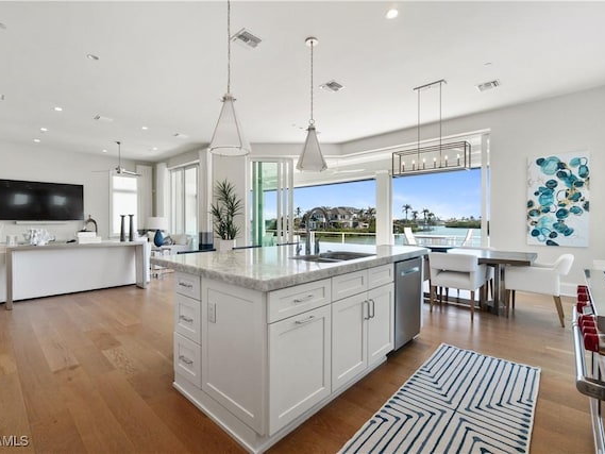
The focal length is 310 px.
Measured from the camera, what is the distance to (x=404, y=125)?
5.87 m

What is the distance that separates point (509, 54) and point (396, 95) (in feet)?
4.50

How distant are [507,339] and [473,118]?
3823 mm

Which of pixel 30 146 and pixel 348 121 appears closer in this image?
pixel 348 121

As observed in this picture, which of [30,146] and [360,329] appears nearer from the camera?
[360,329]

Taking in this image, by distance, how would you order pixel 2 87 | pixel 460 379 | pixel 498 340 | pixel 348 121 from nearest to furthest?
pixel 460 379
pixel 498 340
pixel 2 87
pixel 348 121

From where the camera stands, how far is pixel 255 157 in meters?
7.09

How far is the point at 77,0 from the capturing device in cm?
241

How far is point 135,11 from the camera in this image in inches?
101

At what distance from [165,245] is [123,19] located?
17.7 feet

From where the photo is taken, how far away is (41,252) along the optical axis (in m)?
4.49

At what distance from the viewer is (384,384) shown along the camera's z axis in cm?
218

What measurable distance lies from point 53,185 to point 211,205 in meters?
3.88

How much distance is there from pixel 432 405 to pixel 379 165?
6370 millimetres

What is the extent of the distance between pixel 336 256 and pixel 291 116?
11.3 ft

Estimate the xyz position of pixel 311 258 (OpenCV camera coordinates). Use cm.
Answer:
(6, 24, 233)

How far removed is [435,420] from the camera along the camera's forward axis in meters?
1.79

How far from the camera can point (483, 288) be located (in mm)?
3982

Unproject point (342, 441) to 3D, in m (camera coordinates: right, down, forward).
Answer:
(0.21, 1.12, 1.62)

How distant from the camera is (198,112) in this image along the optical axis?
16.4 ft

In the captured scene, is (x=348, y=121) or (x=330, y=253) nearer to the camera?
(x=330, y=253)

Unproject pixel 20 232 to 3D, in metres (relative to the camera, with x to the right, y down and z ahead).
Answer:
(-6.50, 0.12, 6.96)

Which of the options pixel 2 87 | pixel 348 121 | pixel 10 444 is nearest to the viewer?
pixel 10 444
